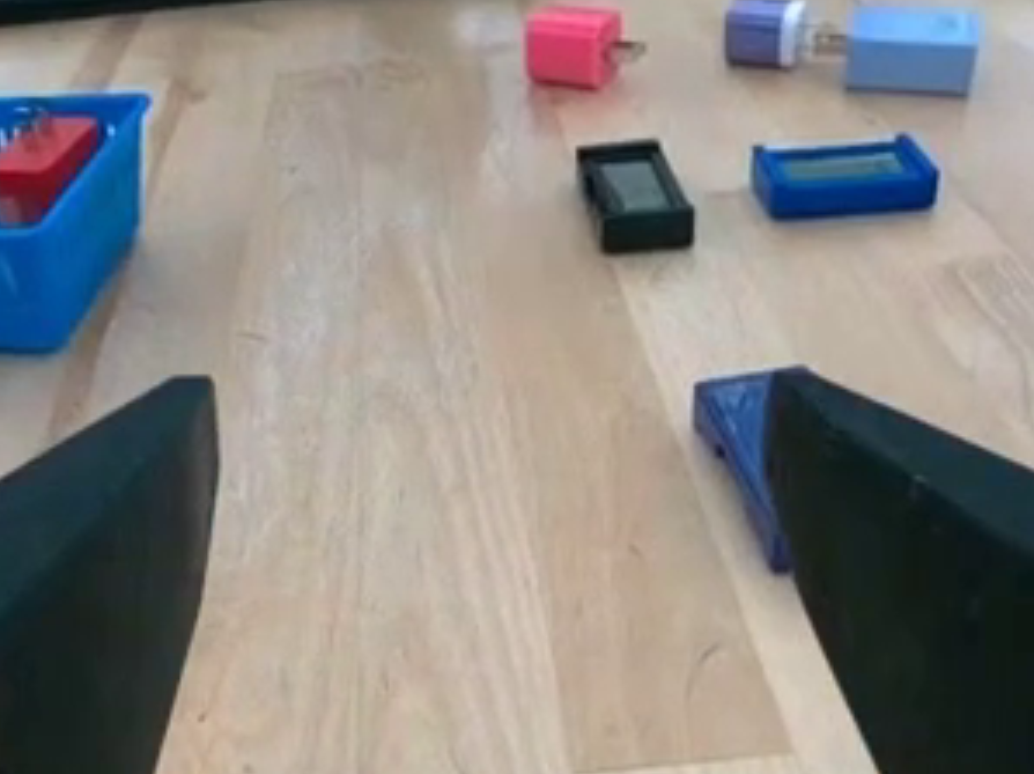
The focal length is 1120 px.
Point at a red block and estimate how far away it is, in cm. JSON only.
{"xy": [574, 39], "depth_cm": 54.0}
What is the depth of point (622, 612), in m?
0.27
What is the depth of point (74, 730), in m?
0.07
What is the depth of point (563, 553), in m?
0.29
